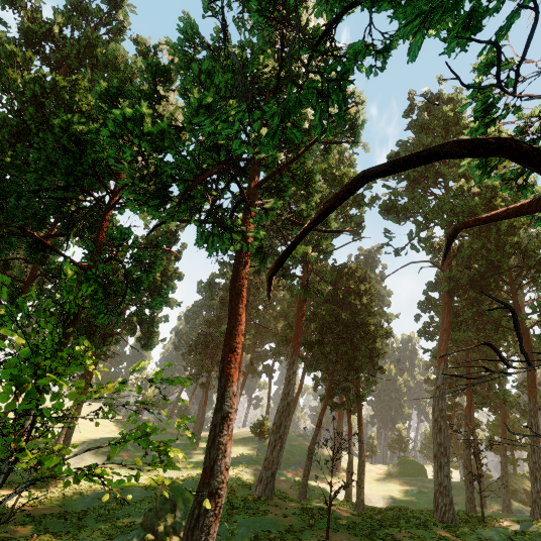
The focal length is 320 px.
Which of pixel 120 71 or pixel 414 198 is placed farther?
pixel 414 198

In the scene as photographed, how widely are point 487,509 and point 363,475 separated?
22.8 metres

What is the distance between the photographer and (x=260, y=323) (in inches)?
2192

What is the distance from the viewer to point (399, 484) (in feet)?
144

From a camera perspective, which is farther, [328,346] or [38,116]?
[328,346]

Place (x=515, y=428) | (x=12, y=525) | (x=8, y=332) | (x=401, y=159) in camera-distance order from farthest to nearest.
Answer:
(x=515, y=428)
(x=12, y=525)
(x=8, y=332)
(x=401, y=159)

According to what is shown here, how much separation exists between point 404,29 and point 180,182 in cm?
896

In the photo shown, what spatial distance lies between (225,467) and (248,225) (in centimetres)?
885

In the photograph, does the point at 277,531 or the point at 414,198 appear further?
the point at 414,198

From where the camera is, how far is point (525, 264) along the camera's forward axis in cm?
2755

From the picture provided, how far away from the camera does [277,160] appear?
1290 cm

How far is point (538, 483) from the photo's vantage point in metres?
21.8

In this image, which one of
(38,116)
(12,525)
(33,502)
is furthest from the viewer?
(33,502)

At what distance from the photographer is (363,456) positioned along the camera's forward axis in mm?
27445

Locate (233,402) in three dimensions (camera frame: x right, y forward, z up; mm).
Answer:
(-1238, 10670, -4439)

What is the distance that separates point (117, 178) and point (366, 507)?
33.5 meters

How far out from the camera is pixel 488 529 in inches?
748

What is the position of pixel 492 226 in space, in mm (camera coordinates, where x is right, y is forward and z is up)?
(18393, 27156, 3583)

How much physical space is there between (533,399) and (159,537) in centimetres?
2707

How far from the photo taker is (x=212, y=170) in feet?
35.6

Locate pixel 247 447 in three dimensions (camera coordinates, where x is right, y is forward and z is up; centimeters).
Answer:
(-363, 5047, -2834)

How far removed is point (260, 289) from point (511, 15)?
172 ft

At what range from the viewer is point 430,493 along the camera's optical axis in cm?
4068
